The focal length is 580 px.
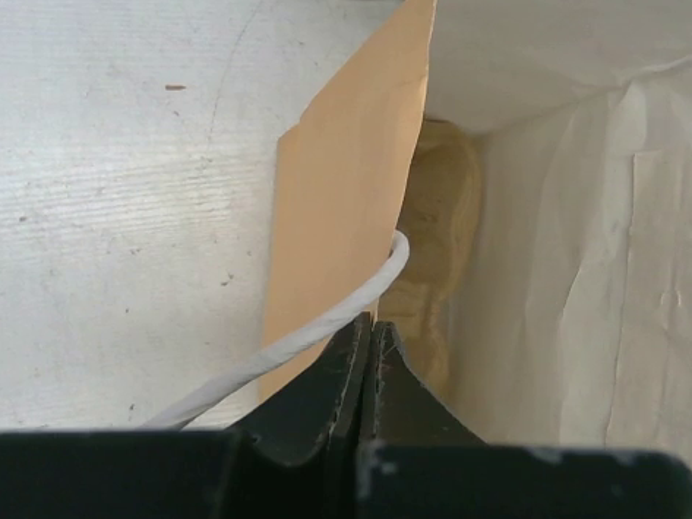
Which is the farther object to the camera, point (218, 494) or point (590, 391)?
point (590, 391)

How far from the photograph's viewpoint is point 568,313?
0.243 meters

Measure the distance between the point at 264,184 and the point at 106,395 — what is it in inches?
6.67

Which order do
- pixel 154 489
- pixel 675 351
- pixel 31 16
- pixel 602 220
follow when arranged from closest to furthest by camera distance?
1. pixel 154 489
2. pixel 675 351
3. pixel 602 220
4. pixel 31 16

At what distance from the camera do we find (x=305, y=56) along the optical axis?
1.325ft

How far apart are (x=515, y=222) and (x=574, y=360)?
7.8 cm

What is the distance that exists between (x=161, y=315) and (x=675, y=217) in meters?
0.306

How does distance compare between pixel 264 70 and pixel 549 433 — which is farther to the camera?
pixel 264 70

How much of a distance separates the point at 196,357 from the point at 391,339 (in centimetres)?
29.1

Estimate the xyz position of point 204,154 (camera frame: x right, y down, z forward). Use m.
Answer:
(-0.093, -0.070, 0.389)

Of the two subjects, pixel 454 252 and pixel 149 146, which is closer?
pixel 454 252

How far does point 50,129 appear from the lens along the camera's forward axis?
1.207 feet

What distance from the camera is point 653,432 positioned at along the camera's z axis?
206mm

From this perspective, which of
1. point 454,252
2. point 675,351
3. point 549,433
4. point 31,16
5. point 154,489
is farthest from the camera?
point 31,16

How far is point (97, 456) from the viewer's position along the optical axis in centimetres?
3.4

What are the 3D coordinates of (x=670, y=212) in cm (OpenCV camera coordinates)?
(11.8, -1.7, 20.0)

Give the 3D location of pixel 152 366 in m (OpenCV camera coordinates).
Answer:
(-0.124, 0.069, 0.382)

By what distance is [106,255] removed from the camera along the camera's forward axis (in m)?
0.376

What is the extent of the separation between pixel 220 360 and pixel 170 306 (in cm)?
4.8

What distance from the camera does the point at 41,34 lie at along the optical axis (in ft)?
1.203

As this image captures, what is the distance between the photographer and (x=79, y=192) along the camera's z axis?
0.372 meters

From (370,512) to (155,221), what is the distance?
14.75 inches

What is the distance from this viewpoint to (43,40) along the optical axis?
36.7 centimetres
